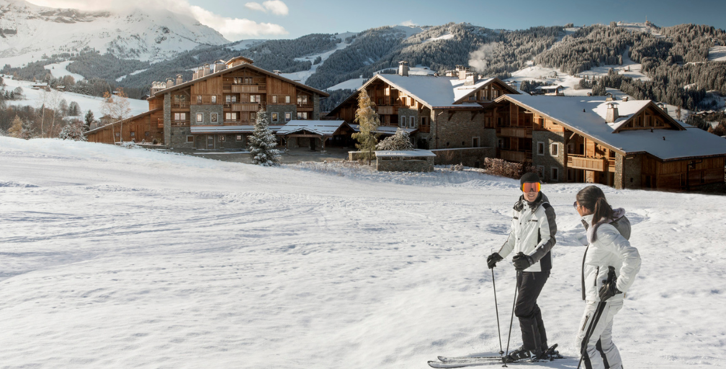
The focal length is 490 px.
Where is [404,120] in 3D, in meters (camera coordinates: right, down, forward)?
(3.96, -6.00, 46.26)

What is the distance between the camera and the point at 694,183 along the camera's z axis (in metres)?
33.5

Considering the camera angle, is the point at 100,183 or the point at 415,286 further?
the point at 100,183

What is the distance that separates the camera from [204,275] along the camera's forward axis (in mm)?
9772

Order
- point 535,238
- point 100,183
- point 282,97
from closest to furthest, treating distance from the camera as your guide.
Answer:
point 535,238
point 100,183
point 282,97

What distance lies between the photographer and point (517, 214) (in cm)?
629

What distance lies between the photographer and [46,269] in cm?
976

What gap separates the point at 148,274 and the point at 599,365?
8068 millimetres

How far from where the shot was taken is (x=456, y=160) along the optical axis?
41023 millimetres

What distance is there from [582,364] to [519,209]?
196 cm

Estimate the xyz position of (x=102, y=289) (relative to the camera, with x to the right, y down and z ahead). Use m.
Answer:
(-4.51, 1.82, 8.55)

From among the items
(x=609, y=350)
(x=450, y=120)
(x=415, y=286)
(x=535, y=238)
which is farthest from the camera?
(x=450, y=120)

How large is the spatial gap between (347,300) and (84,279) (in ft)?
16.0

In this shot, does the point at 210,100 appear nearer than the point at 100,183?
No

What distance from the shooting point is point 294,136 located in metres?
49.0

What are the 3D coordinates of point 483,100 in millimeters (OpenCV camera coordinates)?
(10936, -7656, 44543)

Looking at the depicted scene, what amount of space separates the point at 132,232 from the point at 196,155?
2958cm

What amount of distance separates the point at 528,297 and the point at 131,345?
502 centimetres

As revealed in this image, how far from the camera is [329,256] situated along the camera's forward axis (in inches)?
462

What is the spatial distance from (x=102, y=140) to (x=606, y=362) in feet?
196

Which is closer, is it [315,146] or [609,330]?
[609,330]

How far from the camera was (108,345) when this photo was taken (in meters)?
6.21

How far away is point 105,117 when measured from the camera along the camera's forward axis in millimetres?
60322
